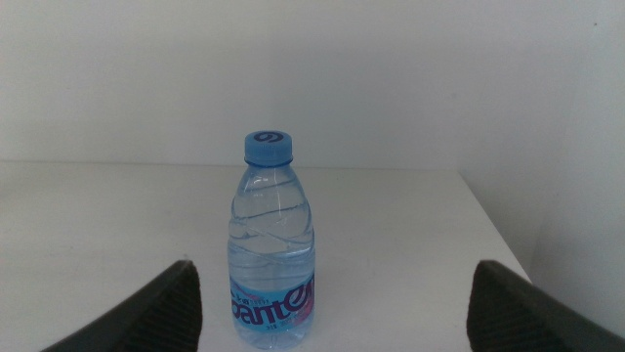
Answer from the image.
Distance (the spot at pixel x=611, y=271, the spot at pixel x=387, y=315) (centimetres) ... 30
farther from viewpoint the spot at pixel x=387, y=315 vs the spot at pixel x=401, y=169 ... spot at pixel x=401, y=169
range to the spot at pixel x=558, y=249 (centimetres) ... 64
the spot at pixel x=489, y=124 distance to camera (centimetres) ... 64
3D distance between the spot at pixel x=401, y=169 and the spot at pixel x=489, y=124 (centimetres) ... 14
the spot at pixel x=611, y=271 z distance from camera (centimetres) ... 51
the spot at pixel x=393, y=112 distance from lens (centimetres) ... 63
the spot at pixel x=139, y=106 depth estimate (centimetres) ... 63
